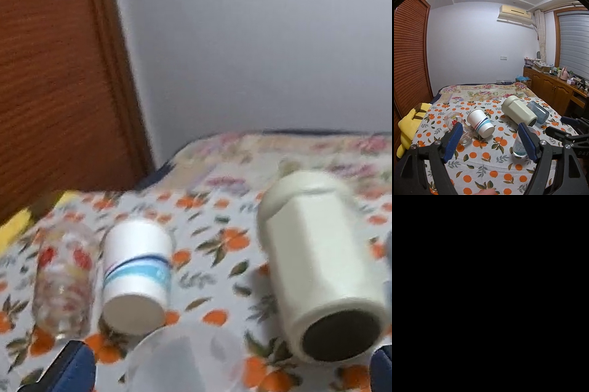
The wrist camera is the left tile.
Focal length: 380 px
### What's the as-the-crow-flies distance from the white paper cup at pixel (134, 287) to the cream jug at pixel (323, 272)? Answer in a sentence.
distance from the white paper cup at pixel (134, 287) to the cream jug at pixel (323, 272) is roughly 5.5 inches

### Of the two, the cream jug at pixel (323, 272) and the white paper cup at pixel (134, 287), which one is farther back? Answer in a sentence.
Of the cream jug at pixel (323, 272) and the white paper cup at pixel (134, 287), the one with the larger depth is the white paper cup.

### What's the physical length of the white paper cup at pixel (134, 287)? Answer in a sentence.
The estimated length of the white paper cup at pixel (134, 287) is 4.2 inches.

